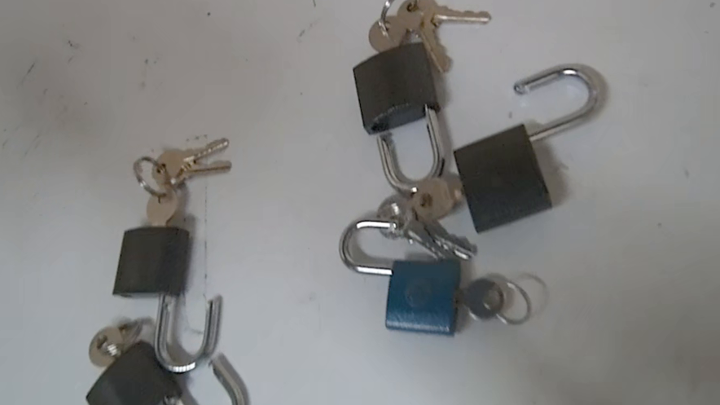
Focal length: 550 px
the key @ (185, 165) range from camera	26 cm
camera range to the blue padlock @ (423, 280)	20 cm
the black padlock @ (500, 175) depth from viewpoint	20 cm
